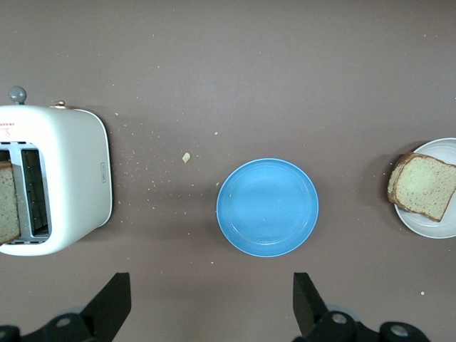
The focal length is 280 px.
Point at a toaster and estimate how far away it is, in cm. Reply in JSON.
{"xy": [55, 146], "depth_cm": 38.5}
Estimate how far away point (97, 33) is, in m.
0.510
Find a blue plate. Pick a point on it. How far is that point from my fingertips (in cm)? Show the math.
Where the fingertips would meet: pixel (213, 278), depth ≈ 16.4 cm
Blue plate: pixel (268, 199), depth ≈ 55.2 cm
Ahead = object depth - fingertip depth = 55.2 - 16.4 = 38.8 cm
Right of the fingertips ≈ 8.6 cm
Down from the fingertips ≈ -1.2 cm
Total distance = sqrt(ahead^2 + right^2 + down^2) = sqrt(38.8^2 + 8.6^2 + (-1.2)^2) = 39.8 cm
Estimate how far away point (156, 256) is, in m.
0.577
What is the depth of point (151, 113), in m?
0.532
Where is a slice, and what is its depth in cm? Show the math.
Pixel: (422, 187)
Edge pixels: (412, 211), (432, 157)
Apparent span = sqrt((432 - 412)^2 + (211 - 157)^2) = 58 px
True span ≈ 10.8 cm
Depth = focal length * true span / apparent span = 280 * 10.8 / 58 = 52.1 cm
